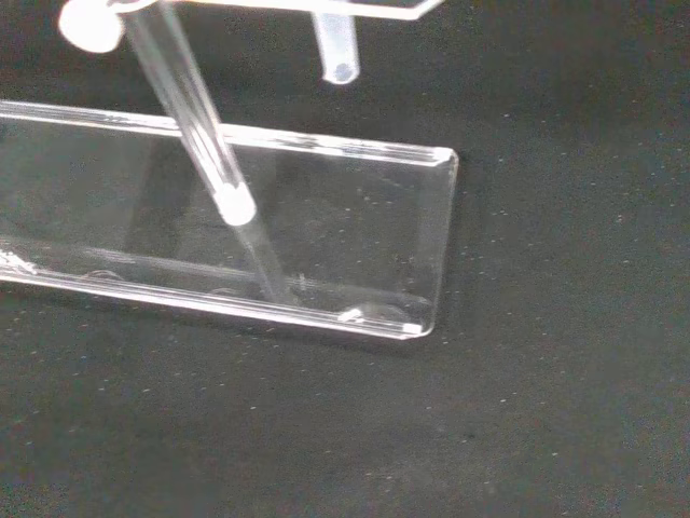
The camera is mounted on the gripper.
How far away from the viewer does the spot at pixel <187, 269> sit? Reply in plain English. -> In camera coordinates, the spot at pixel <187, 269> has a depth of 31.0 centimetres.
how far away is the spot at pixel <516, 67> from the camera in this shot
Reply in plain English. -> The depth of the spot at pixel <516, 67> is 34.8 centimetres.
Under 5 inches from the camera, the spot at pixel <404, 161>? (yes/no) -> No
